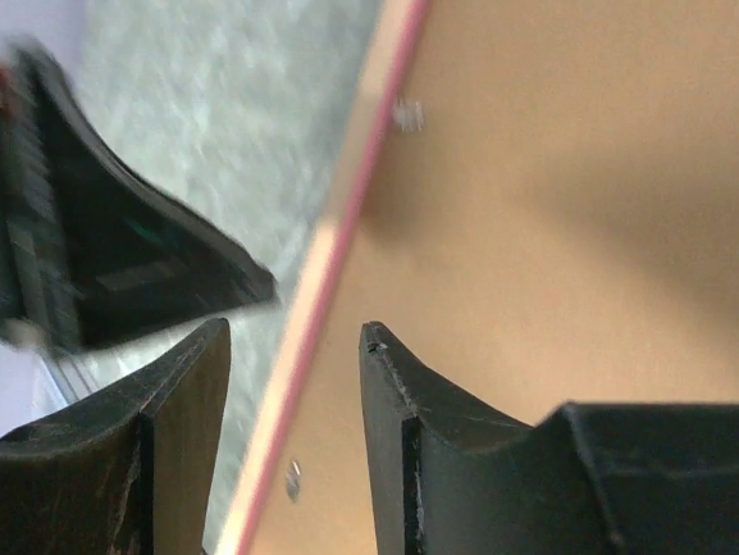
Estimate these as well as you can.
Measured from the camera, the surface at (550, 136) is 8.2 in away.
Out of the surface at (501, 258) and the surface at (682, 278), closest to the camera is the surface at (682, 278).
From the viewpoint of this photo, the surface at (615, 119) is 7.5 in away.
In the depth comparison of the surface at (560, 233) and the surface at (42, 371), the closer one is the surface at (560, 233).
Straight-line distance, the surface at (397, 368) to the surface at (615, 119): 5.3 in.
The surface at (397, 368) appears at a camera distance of 4.2 in.
